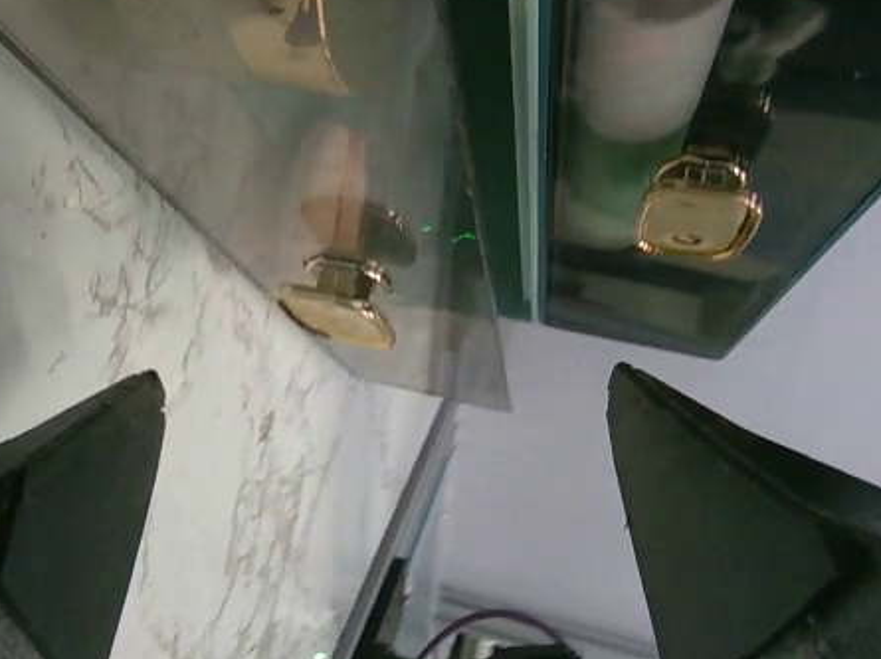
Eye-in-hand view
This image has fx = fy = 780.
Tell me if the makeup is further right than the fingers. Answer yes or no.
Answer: Yes
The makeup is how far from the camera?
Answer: 13.8 cm
